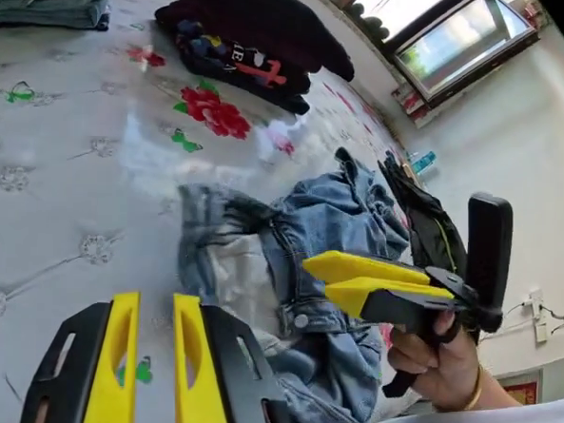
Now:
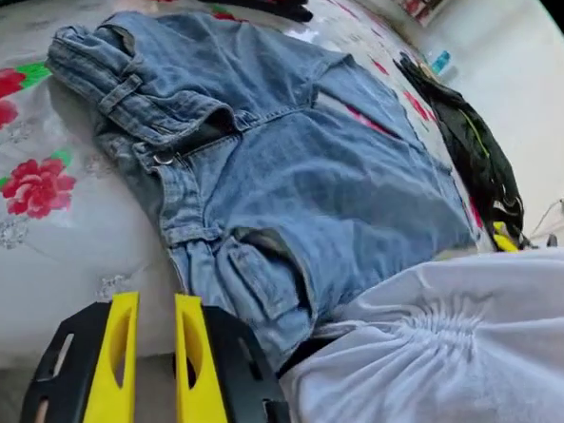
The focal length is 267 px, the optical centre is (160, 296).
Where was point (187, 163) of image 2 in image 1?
hidden
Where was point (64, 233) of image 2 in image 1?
out of view
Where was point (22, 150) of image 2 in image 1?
out of view
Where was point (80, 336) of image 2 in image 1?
on the gripper
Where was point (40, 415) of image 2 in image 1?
on the gripper
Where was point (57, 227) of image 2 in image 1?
out of view
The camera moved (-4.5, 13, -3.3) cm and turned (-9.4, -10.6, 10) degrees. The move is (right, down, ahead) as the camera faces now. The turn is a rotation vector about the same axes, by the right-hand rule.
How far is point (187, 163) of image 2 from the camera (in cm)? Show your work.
Same point in image 1: hidden, so can't triangulate
Estimated depth ~ 24.7 cm
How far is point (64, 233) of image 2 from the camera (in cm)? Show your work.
Same point in image 1: out of view, so can't triangulate
Estimated depth ~ 23.6 cm
